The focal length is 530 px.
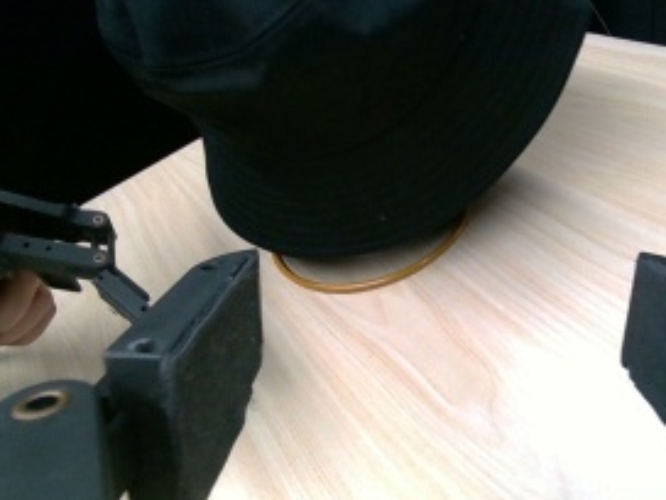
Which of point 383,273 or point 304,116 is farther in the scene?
point 383,273

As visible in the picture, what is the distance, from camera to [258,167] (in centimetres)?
32.2

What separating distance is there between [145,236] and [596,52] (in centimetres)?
45.1

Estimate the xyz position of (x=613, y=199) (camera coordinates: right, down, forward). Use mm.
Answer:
(184, -33, 330)

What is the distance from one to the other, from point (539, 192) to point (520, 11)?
137 millimetres

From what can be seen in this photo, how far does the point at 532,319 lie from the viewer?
29.0 cm

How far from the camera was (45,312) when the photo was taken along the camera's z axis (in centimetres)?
33.0

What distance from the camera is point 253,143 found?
29.7cm

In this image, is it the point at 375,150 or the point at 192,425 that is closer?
the point at 192,425

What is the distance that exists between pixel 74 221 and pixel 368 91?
163mm

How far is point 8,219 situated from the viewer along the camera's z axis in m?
0.284

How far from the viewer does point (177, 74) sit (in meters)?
0.252

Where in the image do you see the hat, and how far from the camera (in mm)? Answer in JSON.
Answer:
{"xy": [339, 84], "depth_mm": 244}

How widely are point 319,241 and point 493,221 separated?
0.398 ft

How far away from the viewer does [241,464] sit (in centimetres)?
29.7

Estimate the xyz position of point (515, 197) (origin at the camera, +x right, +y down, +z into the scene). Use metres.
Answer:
(0.130, -0.038, 0.367)

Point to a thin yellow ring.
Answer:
[375,283]

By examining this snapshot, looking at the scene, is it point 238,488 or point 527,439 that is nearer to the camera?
point 527,439

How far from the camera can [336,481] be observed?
10.57 inches
